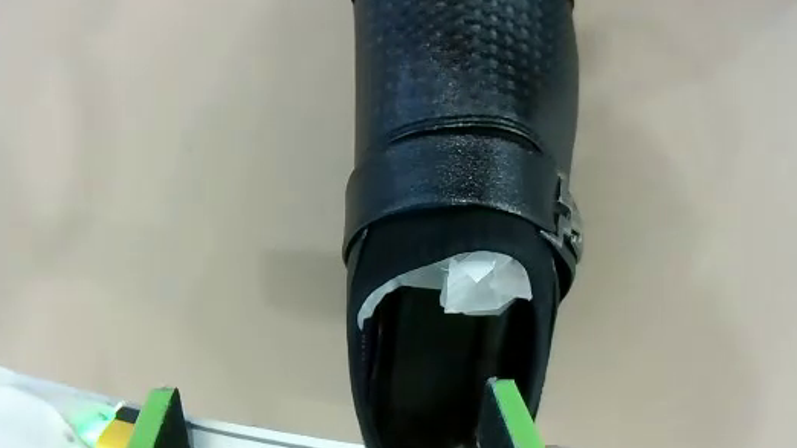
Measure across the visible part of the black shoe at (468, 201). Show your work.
Real size ≈ 6.8 cm
Edge pixels: (347, 201), (571, 201)
Apparent size = 571 − 347 = 224 px
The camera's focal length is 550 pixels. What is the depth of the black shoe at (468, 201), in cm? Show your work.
Depth = focal length × real size / apparent size = 550 × 6.8 / 224 = 16.7 cm
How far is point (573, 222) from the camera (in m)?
0.159
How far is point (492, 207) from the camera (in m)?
0.143
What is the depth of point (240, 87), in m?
0.240
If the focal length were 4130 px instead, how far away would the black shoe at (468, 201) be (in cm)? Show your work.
Depth = focal length × real size / apparent size = 4130 × 6.8 / 224 = 125.4 cm
